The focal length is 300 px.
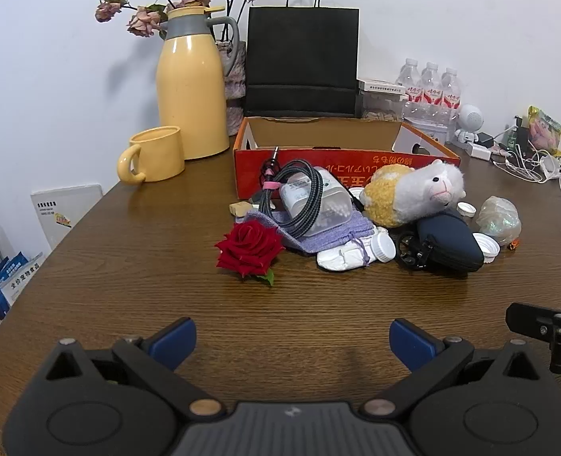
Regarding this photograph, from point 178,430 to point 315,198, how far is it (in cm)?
25.1

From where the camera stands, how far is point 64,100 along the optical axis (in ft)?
2.448

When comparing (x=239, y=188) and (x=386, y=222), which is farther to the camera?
(x=239, y=188)

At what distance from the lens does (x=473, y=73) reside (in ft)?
2.122

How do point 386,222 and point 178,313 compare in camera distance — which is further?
point 386,222

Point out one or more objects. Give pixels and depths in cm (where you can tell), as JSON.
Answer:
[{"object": "yellow jug", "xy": [191, 94], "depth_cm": 49.9}, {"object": "navy zip case", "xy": [448, 241], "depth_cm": 25.4}, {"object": "plush alpaca", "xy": [417, 190], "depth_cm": 28.3}, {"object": "clear tub", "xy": [302, 200]}, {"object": "crumpled clear bag", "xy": [498, 220]}, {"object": "black paper bag", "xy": [302, 62], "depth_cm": 60.4}]

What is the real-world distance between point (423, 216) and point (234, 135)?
539 mm

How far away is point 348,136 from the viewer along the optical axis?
59.7 centimetres

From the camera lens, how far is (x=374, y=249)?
0.915 feet

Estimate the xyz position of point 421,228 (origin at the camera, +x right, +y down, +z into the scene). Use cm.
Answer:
(14.3, -0.2, 27.8)

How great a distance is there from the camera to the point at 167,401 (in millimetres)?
59

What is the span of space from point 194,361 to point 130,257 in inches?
6.41

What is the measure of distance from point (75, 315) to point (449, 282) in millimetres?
371

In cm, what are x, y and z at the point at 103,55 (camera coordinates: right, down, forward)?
(-54.8, -54.2, 67.9)

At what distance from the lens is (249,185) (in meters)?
0.391

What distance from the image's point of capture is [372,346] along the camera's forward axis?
0.203 metres

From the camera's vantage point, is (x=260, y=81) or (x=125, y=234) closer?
(x=125, y=234)

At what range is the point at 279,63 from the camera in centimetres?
61.1
